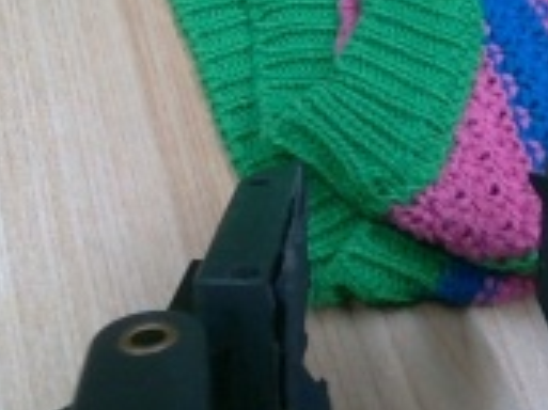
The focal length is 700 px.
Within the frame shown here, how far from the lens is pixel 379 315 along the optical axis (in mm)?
120

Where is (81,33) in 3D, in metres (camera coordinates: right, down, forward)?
(-0.037, -0.034, 0.141)

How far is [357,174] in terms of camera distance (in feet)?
0.378

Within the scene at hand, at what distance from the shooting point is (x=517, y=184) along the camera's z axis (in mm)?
112

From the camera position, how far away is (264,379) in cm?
7.1

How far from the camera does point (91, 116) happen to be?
0.437 feet

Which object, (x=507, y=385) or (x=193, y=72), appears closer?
(x=507, y=385)

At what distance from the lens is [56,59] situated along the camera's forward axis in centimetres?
13.8

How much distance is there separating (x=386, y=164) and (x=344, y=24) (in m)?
0.034

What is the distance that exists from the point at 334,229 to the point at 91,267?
4.1cm

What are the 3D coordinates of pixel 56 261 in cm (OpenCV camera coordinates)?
(-3.5, 0.9, 12.2)

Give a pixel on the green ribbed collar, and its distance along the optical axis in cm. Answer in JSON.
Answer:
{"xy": [347, 56], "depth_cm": 12.5}

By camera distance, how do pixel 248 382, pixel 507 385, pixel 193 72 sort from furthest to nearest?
pixel 193 72 > pixel 507 385 > pixel 248 382

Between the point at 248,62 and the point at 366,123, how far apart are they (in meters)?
0.031

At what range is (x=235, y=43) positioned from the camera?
5.44 inches

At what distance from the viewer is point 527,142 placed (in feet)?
0.386

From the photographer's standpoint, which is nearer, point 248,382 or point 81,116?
point 248,382

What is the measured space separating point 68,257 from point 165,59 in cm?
4.3
